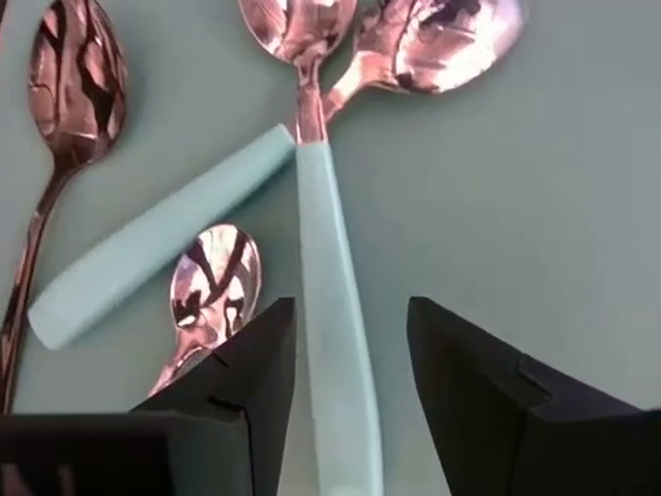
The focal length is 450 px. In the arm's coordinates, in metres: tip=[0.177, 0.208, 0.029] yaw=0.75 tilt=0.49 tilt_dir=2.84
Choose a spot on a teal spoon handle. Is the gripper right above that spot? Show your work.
Teal spoon handle: pixel (329, 276)
Going straight down, the gripper lands at: (379, 313)
Offset right in the picture ≈ -0.013 m
Offset up in the picture ≈ 0.011 m
Picture right, in the arm's axes = (cos(yaw), sin(yaw)) = (cos(0.75), sin(0.75)) = (0.732, 0.682)
Picture up, in the arm's axes = (-sin(yaw), cos(yaw)) = (-0.682, 0.732)
Move = offset right × picture right + offset up × picture up = -0.013 × (0.732, 0.682) + 0.011 × (-0.682, 0.732) = (-0.017, -0.001) m
Target = tip + move = (0.177, 0.208) + (-0.017, -0.001) = (0.160, 0.207) m
Distance to move = √((-0.017)² + (-0.001)²) = 0.017 m
Lined up (within 0.02 m)? 0.017 < 0.02, so yes
